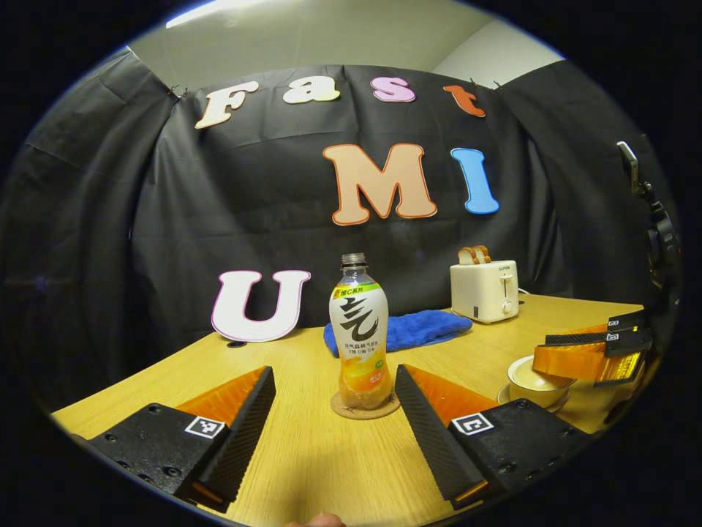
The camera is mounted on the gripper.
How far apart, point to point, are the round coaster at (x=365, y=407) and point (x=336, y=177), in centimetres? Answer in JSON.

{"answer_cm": 75.0}

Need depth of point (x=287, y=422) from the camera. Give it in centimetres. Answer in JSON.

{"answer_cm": 20.7}

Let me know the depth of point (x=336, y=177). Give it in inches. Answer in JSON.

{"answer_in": 29.7}

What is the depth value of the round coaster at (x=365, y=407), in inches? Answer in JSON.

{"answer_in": 8.8}

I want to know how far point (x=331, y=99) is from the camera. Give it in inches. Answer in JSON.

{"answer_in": 32.5}

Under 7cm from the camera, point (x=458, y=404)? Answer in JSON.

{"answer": false}

